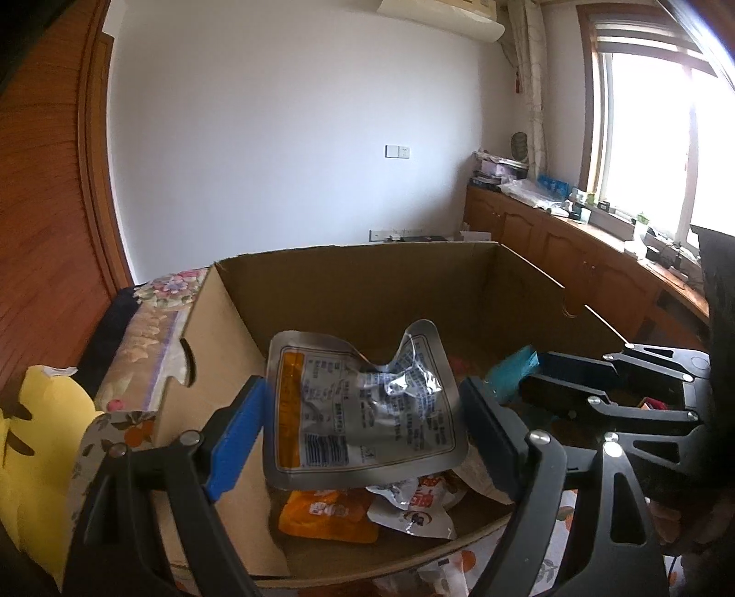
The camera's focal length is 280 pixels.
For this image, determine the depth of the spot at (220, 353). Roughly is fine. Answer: 183mm, roughly.
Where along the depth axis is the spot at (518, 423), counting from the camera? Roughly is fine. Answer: I'd estimate 73mm.
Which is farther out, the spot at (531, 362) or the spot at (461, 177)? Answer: Farther: the spot at (461, 177)
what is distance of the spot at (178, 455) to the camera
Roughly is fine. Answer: Maybe 58mm.
